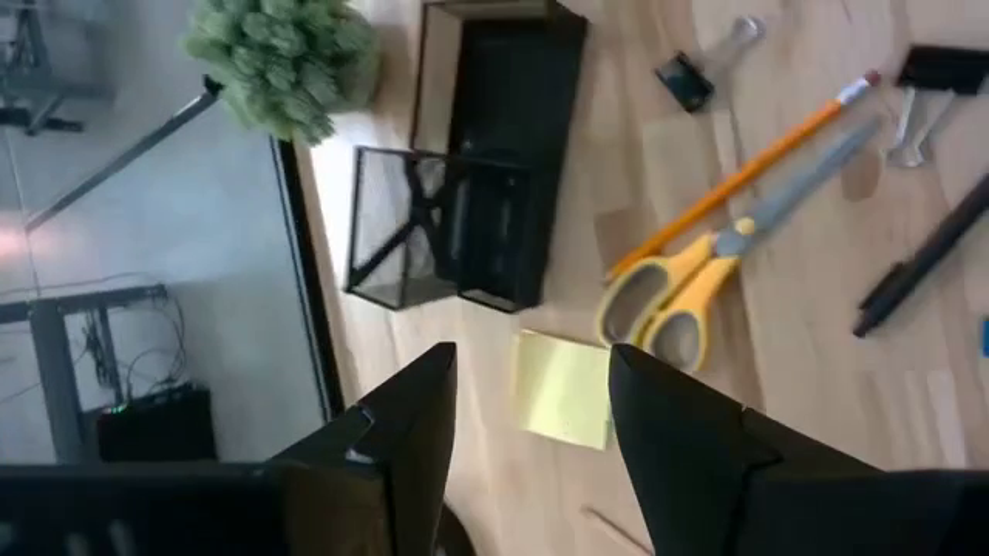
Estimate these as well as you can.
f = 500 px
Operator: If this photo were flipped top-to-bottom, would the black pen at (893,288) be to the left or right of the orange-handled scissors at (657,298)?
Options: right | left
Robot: right
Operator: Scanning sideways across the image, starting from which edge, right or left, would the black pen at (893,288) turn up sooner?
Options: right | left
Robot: right
